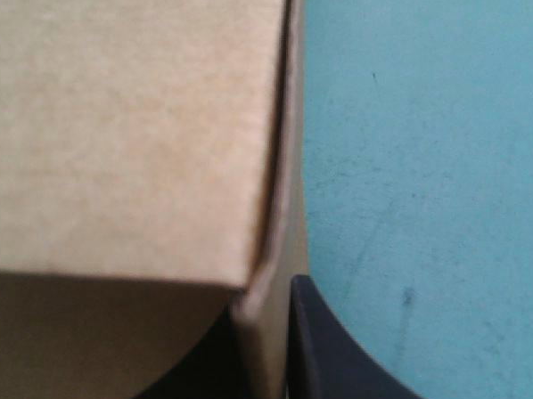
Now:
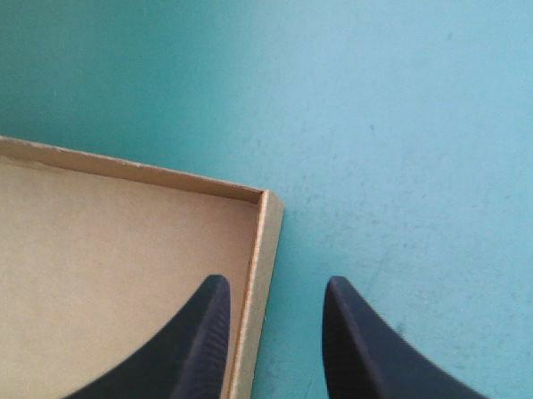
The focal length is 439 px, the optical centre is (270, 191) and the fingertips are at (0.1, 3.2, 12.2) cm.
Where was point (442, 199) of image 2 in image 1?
[457, 145]
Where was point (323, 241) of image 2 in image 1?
[314, 188]
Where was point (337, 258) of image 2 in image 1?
[329, 207]
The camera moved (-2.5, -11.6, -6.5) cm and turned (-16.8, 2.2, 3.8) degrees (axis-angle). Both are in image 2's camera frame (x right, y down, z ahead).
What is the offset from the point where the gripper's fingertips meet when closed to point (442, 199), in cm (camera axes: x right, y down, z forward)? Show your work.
In image 1: (457, 145)
Lens distortion: small
Without the rotation = (457, 145) rotated by (16.8, -2.2, -3.8) degrees = (444, -4)
Disparity in y = -4 - 199 = -203 px
Pixels from centre = -4 - 191 = -195 px
Depth = (focal length · move down - pixels from centre · move ahead) / disparity = (439 · (-11.6) - (-195) · (-6.5)) / (-203) = (-5092.4 - 1267.5) / (-203) = -6359.9 / (-203) = 31.3 cm
Right of the camera ≈ 12.1 cm
Down from the camera ≈ 0.6 cm
Offset = (right, down, depth) - fingertips = (12.1, 0.6, 31.3) - (0.1, 3.2, 12.2) = (12.0, -2.6, 19.1) cm
Between the fingers? no
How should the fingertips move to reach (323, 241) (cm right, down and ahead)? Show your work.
In image 1: (314, 188)
Lens distortion: small
Without the rotation = (314, 188) rotated by (16.8, -2.2, -3.8) degrees = (294, 53)
Disparity in y = 53 - 241 = -188 px
Pixels from centre = 53 - 191 = -138 px
Depth = (focal length · move down - pixels from centre · move ahead) / disparity = (439 · (-11.6) - (-138) · (-6.5)) / (-188) = (-5092.4 - 897) / (-188) = -5989.4 / (-188) = 31.9 cm
Right of the camera = (x - centre x) · depth / focal length = (323 - 270) · 31.9 / 439 = 3.9 cm
Down from the camera = (y - centre y) · depth / focal length = (241 - 191) · 31.9 / 439 = 3.6 cm
Offset = (right, down, depth) - fingertips = (3.9, 3.6, 31.9) - (0.1, 3.2, 12.2) = (3.8, 0.4, 19.7) cm
Between the fingers? no
